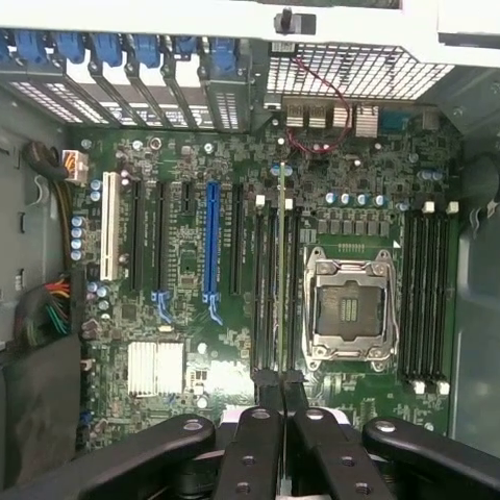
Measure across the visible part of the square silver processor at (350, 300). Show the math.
True span: about 8.2 cm
Opposite edges: (350, 359), (351, 260)
Span in the image = sqrt((351 - 350)^2 + (359 - 260)^2) = 99 px
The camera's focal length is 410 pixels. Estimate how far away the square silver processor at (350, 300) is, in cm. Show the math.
Distance = focal length * true span / span in the image = 410 * 8.2 / 99 = 34.0 cm
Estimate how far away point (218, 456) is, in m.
0.095
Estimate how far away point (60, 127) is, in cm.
32.4
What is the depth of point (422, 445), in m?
0.091
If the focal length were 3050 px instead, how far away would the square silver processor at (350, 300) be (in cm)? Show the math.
Distance = focal length * true span / span in the image = 3050 * 8.2 / 99 = 252.6 cm
